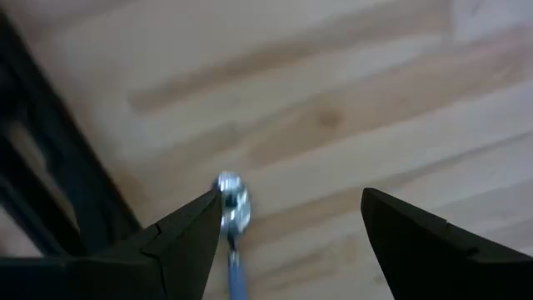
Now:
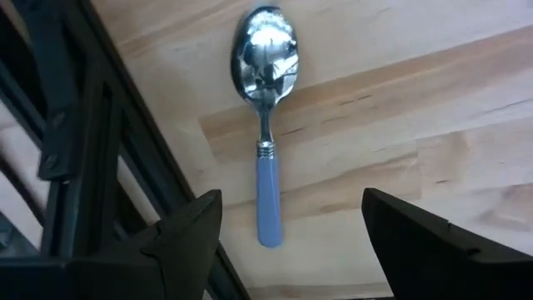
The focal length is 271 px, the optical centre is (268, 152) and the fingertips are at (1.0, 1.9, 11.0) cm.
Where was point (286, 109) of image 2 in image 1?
[245, 232]
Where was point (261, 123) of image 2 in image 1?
[230, 242]
